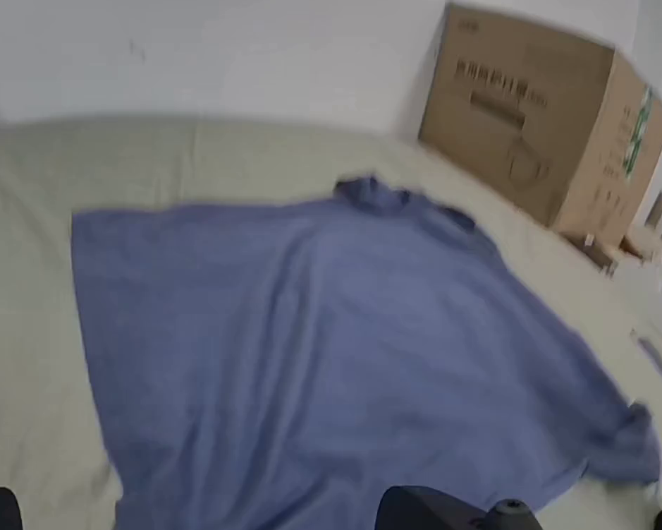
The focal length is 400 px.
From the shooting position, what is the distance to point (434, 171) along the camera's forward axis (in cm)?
110.7

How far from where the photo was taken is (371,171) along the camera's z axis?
0.929m

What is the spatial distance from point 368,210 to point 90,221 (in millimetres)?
449

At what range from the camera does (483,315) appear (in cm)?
52.6

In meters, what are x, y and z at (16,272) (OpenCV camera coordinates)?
(-0.333, 0.000, 0.338)

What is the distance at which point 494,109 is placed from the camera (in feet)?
3.650

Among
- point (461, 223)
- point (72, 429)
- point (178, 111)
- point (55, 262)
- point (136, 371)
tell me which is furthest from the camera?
point (178, 111)

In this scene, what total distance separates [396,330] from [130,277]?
29.3 cm

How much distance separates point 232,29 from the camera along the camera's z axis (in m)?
0.920

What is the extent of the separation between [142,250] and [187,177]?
25.1 centimetres

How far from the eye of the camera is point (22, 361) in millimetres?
253

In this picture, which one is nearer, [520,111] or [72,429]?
[72,429]

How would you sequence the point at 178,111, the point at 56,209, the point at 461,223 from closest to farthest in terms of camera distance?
the point at 56,209 < the point at 461,223 < the point at 178,111

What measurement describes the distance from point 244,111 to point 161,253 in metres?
0.751

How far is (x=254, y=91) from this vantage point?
1042 millimetres

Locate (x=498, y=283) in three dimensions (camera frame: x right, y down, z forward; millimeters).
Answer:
(272, 22, 625)

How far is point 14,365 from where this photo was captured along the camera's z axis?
0.246 metres

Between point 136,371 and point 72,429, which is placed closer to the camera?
point 72,429

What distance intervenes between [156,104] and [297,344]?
2.797 ft

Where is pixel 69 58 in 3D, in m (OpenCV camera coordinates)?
(-0.585, -0.538, 0.760)

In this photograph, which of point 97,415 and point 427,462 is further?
point 427,462

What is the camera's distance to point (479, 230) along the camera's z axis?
28.60 inches

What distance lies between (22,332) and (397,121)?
1.258 m
